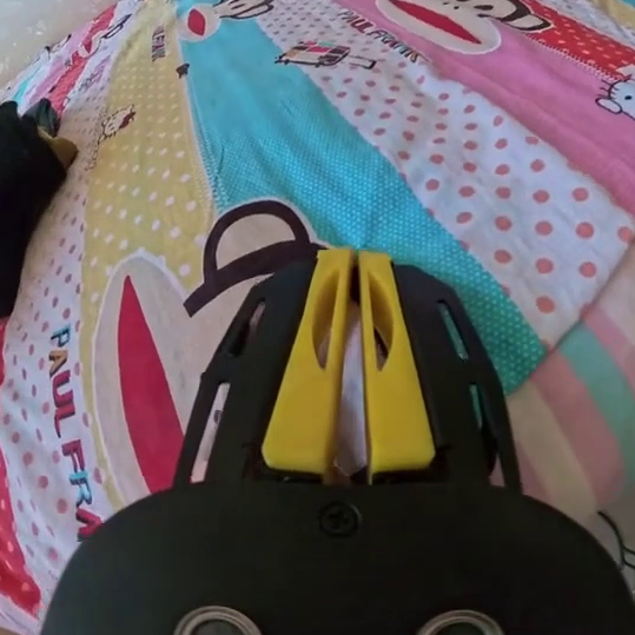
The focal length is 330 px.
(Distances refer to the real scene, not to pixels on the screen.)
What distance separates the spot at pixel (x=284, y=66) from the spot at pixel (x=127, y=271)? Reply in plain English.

Just about 22 centimetres.

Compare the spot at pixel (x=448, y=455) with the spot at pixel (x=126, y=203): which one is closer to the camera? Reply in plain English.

That would be the spot at pixel (x=448, y=455).

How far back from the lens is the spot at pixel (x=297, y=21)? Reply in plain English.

About 28 centimetres from the camera.

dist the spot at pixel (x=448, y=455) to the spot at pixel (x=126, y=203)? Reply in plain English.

They're about 24 centimetres apart.

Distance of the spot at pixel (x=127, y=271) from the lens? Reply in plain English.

Depth: 18 centimetres.

